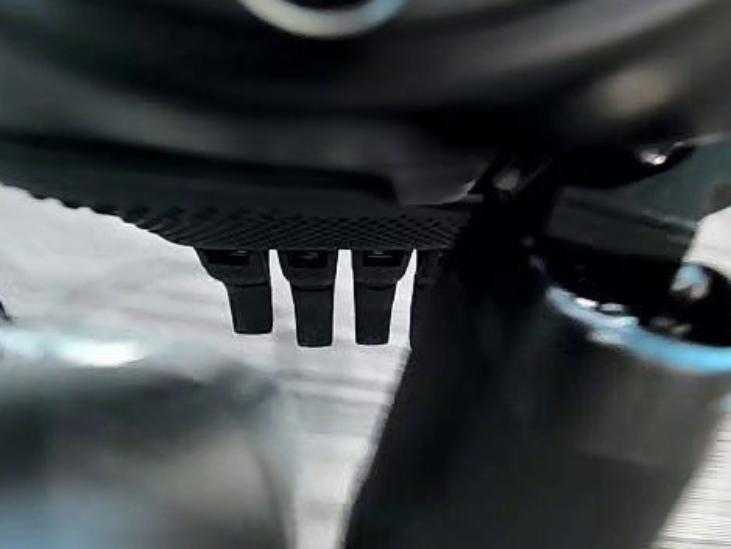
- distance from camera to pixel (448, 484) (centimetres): 6
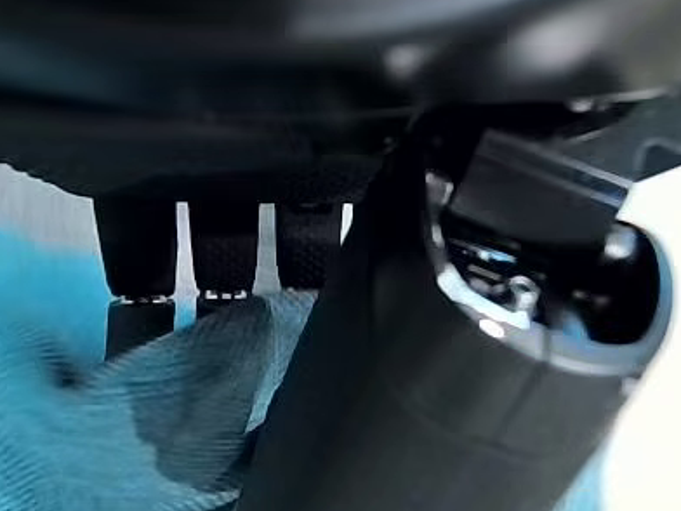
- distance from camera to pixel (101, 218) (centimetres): 12
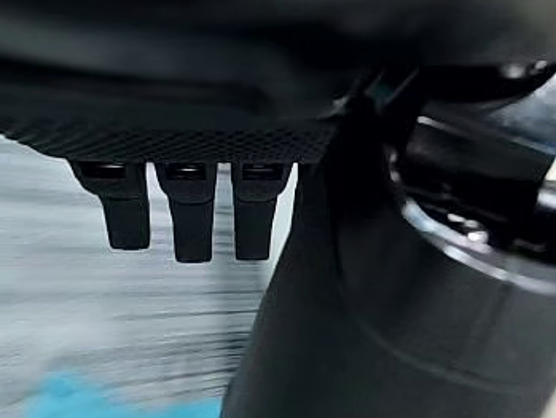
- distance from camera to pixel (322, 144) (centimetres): 8
